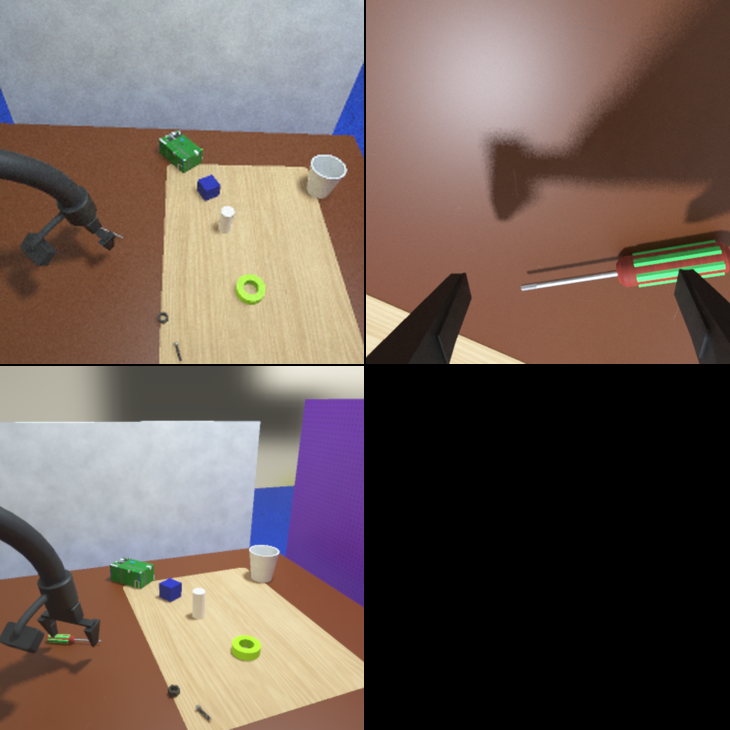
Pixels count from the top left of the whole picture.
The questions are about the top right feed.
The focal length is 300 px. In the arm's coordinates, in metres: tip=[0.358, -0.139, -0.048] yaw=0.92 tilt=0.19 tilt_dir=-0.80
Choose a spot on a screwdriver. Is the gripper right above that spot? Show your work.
Screwdriver: at (659, 265)
Spot straight below the gripper: (573, 225)
Error right in the picture ≈ 0.044 m
Error up in the picture ≈ -0.015 m
Picture right, in the arm's axes = (cos(yaw), sin(yaw)) = (cos(0.92), sin(0.92)) = (0.606, 0.796)
Picture up, in the arm's axes = (-sin(yaw), cos(yaw)) = (-0.796, 0.606)
Move = error right * picture right + error up * picture up = 0.044 * (0.606, 0.796) + (-0.015) * (-0.796, 0.606) = (0.039, 0.026) m
Goal = tip + move = (0.358, -0.139) + (0.039, 0.026) = (0.397, -0.113) m
Length of the move = sqrt(0.039^2 + 0.026^2) = 0.047 m
Lined up (within 0.02 m)? 0.047 >= 0.02, so no
